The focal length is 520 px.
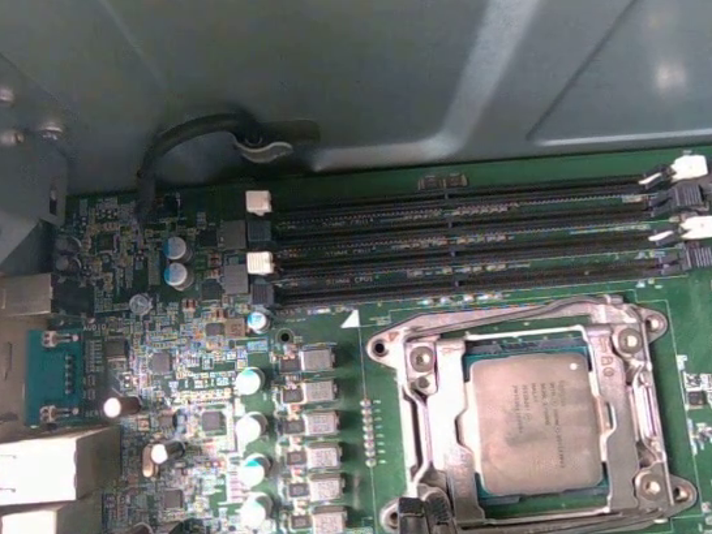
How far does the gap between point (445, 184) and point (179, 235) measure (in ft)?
0.32

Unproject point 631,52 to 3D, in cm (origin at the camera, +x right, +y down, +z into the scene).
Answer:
(6.8, -5.3, 12.7)

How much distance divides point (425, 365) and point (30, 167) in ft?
0.42

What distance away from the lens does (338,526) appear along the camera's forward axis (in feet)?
0.53

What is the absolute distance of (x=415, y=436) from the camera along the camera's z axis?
167 millimetres

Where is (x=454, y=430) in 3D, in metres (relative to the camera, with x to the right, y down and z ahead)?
(0.032, 0.053, 0.165)

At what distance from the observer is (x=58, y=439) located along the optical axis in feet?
0.47

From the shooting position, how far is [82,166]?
162 millimetres

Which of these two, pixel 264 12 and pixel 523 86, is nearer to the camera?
pixel 264 12

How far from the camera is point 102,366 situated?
6.91 inches

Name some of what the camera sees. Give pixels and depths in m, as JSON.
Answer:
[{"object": "thin silvery metal cpu cover", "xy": [548, 334], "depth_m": 0.173}, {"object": "green circuit board", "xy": [352, 399], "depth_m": 0.173}, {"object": "small square cpu", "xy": [537, 422], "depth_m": 0.164}, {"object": "grey case wall", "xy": [365, 48], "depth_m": 0.123}]

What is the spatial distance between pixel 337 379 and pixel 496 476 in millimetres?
59

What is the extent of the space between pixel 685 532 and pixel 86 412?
7.97 inches

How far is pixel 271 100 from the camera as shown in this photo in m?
0.14

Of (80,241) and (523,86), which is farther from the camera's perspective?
(80,241)

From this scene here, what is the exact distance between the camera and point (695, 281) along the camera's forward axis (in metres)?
0.18

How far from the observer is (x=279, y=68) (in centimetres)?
12.7
